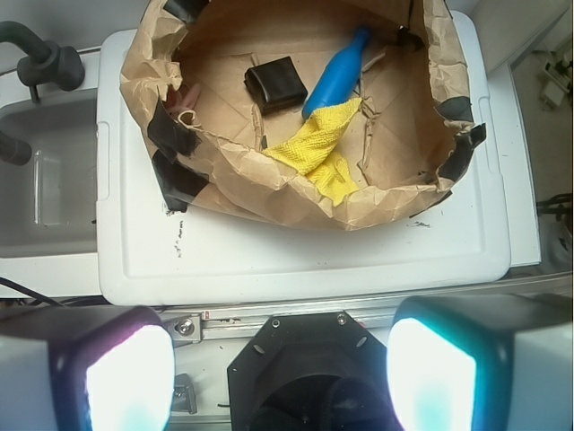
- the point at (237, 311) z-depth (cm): 30.0
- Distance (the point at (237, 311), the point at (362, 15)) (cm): 32.5
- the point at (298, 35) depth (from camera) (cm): 30.5
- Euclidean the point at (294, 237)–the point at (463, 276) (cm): 18.0
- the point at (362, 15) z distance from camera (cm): 28.6
